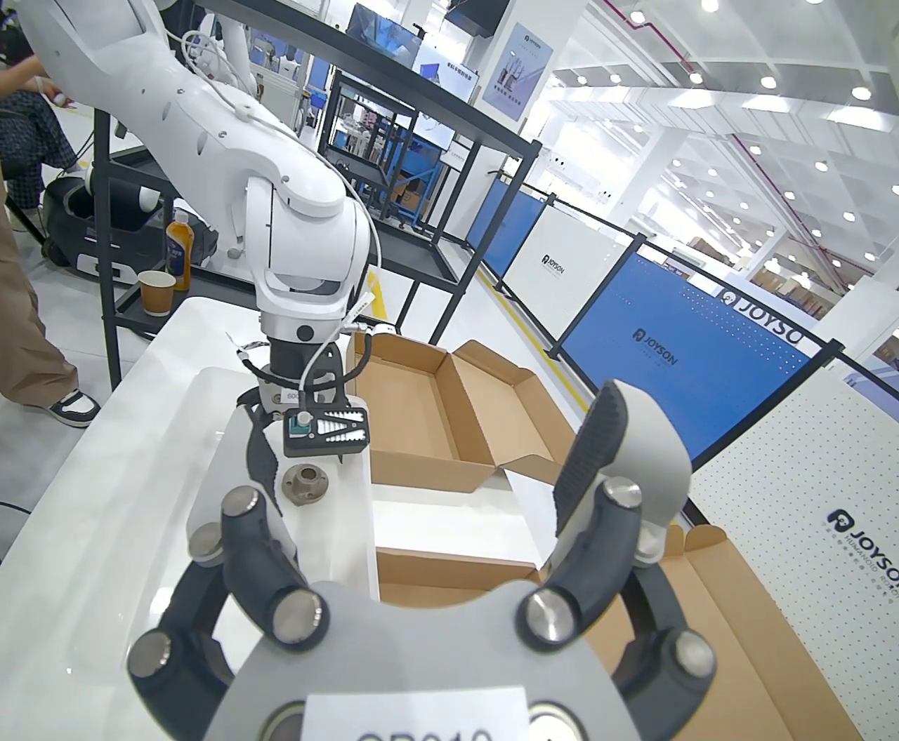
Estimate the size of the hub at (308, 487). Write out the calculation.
True span ≈ 5.1 cm
Endpoints: (289, 468), (320, 499)
Apparent span = sqrt((320 - 289)^2 + (499 - 468)^2) = 44 px
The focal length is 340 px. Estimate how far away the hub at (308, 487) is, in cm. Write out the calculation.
Distance = focal length * true span / apparent span = 340 * 5.1 / 44 = 39.4 cm
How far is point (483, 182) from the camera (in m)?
3.214
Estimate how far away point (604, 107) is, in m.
4.640
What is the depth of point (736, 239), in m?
5.072
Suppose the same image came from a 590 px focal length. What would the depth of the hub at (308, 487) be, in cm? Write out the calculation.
Distance = focal length * true span / apparent span = 590 * 5.1 / 44 = 68.4 cm
